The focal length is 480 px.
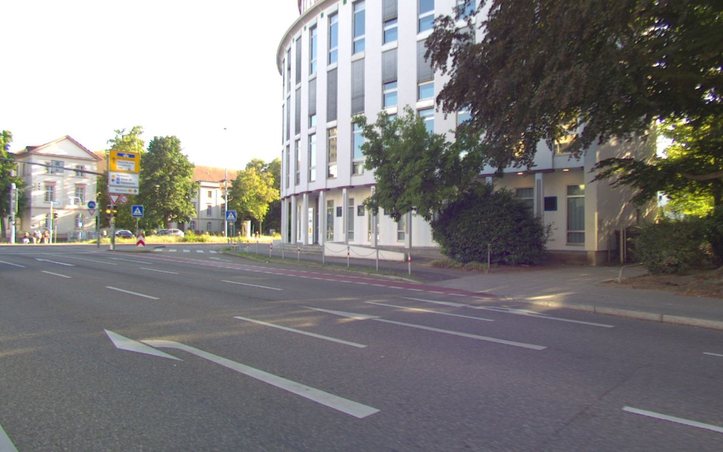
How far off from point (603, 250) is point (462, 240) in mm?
6015

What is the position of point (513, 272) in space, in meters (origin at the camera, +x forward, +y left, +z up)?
(16.94, -5.36, -1.59)

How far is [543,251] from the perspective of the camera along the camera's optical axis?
18.9 m

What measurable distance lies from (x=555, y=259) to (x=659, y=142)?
16.9 meters

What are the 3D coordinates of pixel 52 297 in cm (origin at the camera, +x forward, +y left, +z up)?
(962, 618, -139)

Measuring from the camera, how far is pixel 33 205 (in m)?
69.9

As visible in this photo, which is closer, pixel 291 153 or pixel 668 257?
pixel 668 257

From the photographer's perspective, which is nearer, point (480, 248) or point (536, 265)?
point (536, 265)

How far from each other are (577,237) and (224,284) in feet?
53.4

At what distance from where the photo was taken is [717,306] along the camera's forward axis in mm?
9550

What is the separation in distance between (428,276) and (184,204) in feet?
219

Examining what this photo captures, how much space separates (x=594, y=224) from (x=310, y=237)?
18370mm

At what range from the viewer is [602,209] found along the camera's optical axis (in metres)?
19.5

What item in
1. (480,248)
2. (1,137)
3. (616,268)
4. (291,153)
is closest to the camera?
(616,268)

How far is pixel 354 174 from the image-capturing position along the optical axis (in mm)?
28766

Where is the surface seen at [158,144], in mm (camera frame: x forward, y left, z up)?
(74058, 31547, 12399)

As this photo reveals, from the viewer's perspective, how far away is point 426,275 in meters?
16.9

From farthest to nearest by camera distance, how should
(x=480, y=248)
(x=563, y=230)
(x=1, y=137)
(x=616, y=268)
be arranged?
(x=1, y=137) → (x=563, y=230) → (x=480, y=248) → (x=616, y=268)

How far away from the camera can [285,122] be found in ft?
122

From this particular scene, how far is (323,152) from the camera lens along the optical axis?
3087 cm

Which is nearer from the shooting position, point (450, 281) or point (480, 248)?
point (450, 281)

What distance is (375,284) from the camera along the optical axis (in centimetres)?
1389

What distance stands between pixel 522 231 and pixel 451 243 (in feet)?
9.19
